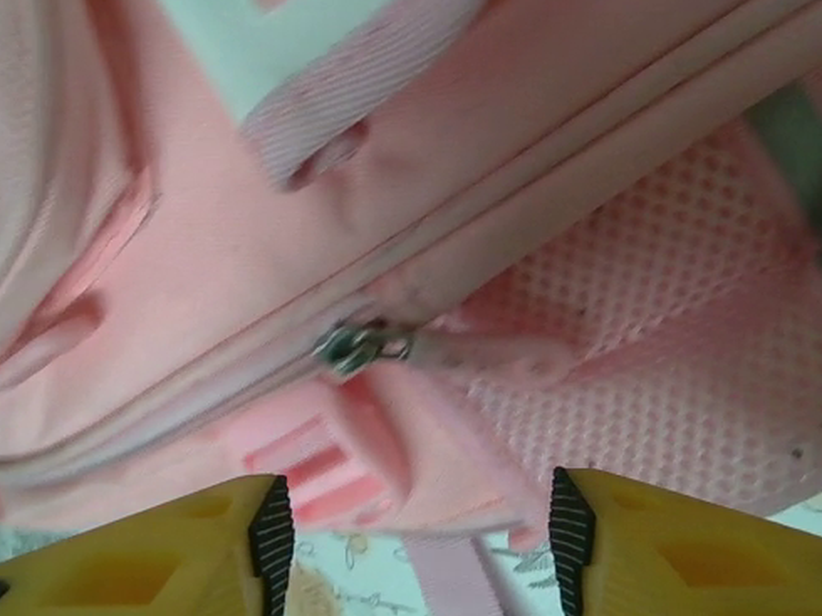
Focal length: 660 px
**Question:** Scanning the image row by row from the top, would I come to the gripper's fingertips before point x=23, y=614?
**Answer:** yes

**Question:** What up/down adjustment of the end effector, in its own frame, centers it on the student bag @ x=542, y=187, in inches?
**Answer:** 1.5 inches up

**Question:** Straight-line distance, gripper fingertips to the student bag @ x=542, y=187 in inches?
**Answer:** 2.0 inches

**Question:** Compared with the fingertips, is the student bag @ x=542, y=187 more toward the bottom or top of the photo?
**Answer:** top

